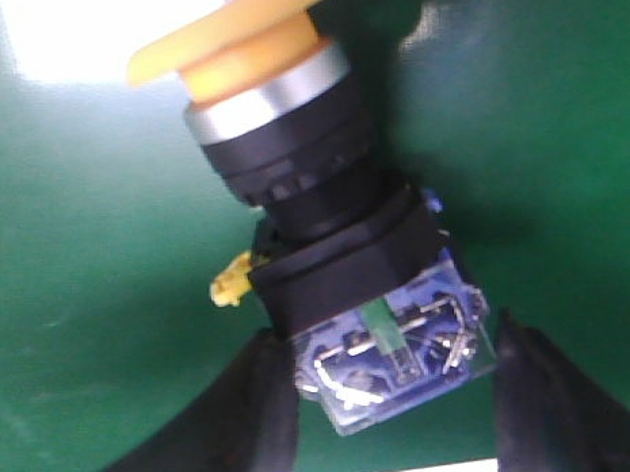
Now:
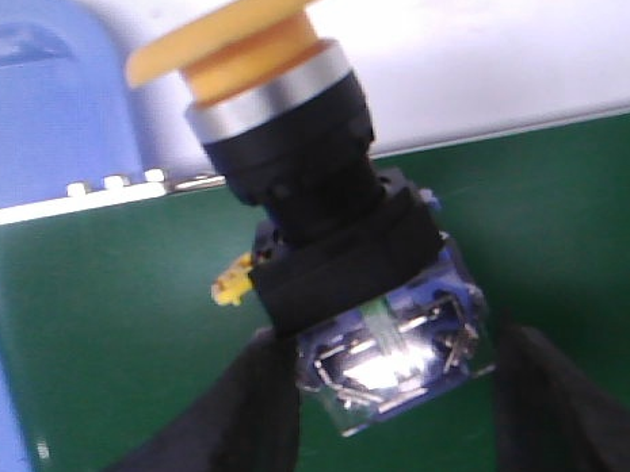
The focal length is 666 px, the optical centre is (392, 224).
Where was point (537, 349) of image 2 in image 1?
on the gripper
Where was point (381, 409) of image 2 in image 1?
moved
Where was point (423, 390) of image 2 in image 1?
moved
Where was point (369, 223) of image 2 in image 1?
moved
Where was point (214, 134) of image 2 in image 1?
moved
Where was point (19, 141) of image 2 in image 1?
out of view
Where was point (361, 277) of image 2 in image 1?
moved
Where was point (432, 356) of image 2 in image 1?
moved
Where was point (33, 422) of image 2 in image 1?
out of view
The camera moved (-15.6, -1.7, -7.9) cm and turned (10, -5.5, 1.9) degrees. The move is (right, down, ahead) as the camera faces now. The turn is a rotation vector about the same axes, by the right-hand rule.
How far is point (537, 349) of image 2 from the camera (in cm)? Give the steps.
Match in image 1: it moves with the camera, so can't triangulate
Depth: about 10.4 cm
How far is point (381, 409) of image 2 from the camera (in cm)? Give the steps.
Match in image 1: it moved, so can't triangulate
Depth: about 12.4 cm
